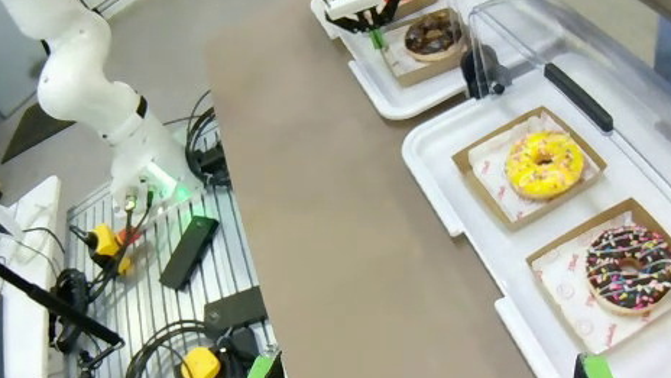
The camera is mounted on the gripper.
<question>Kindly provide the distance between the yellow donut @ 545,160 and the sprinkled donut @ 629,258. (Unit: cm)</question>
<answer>roughly 16.9 centimeters</answer>
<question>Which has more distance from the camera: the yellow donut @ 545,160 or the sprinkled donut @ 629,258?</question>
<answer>The yellow donut, I'd say.</answer>
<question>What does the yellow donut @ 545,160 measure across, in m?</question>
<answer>roughly 0.089 meters</answer>
